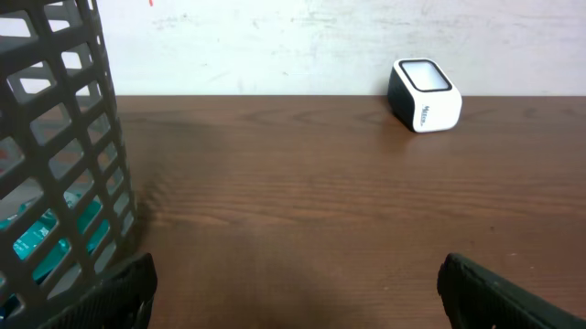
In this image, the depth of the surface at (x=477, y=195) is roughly 36.6 centimeters.
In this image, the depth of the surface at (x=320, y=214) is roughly 33.4 centimeters.
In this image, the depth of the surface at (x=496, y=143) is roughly 46.8 centimeters.
